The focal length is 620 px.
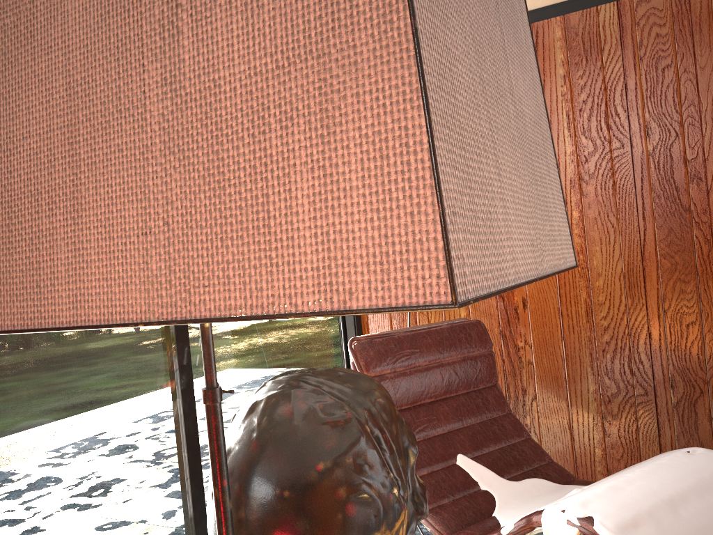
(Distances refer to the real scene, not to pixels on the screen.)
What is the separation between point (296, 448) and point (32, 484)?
4.17 ft

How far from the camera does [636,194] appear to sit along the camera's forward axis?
7.33ft

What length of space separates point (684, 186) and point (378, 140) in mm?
2238

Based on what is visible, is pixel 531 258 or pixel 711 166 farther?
pixel 711 166

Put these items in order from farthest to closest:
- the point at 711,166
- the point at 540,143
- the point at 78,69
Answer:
the point at 711,166, the point at 540,143, the point at 78,69

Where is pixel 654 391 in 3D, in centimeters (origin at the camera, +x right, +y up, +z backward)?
(108, -45, -224)

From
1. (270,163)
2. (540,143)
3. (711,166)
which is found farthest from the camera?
(711,166)

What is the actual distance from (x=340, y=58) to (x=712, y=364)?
2.30m

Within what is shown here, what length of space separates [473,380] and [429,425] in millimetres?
259

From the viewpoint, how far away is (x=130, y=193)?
0.31 m

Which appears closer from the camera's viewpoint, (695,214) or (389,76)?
(389,76)

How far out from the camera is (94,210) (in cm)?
33

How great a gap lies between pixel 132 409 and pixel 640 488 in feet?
4.12

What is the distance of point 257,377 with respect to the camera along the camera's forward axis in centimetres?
217

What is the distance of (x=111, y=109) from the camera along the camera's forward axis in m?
0.32

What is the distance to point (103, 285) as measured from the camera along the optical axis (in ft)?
1.05

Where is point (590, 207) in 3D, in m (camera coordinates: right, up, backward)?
(0.87, 0.23, -2.31)

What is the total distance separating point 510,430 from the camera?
206cm

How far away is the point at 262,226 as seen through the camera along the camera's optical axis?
27cm

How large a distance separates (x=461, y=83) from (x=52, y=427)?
56.1 inches

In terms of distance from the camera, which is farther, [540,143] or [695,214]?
[695,214]

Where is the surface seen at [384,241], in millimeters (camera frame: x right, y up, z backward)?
(11, 10, -247)

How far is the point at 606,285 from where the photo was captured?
7.53 feet
